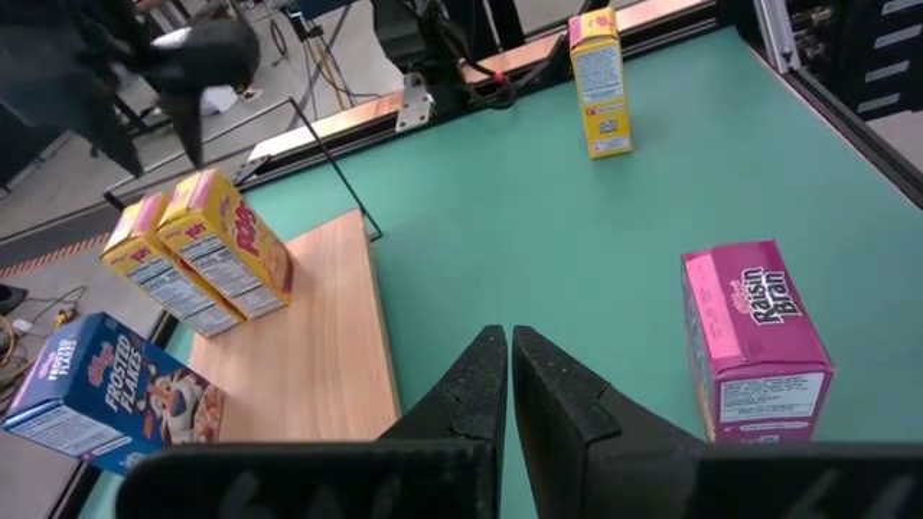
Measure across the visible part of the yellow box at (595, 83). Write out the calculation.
Real size ~ 4.2 cm
Opposite edges: (577, 86), (624, 79)
Size in pixels = sqrt((624 - 577)**2 + (86 - 79)**2) = 48 px
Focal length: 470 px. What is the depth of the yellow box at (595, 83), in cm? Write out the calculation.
Depth = focal length * real size / size in pixels = 470 * 4.2 / 48 = 41.1 cm
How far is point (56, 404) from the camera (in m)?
0.26
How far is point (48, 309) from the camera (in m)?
2.69
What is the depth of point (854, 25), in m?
0.52
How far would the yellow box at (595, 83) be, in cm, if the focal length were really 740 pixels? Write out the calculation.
Depth = focal length * real size / size in pixels = 740 * 4.2 / 48 = 64.8 cm
